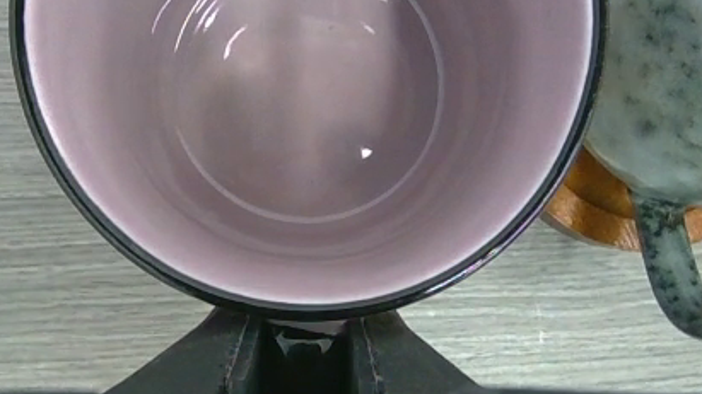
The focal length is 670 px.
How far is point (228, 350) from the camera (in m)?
0.096
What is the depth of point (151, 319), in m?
0.212
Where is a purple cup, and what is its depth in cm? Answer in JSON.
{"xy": [308, 17], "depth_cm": 14.7}
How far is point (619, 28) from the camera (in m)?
0.160
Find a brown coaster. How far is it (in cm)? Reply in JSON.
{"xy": [590, 208], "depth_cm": 21.8}
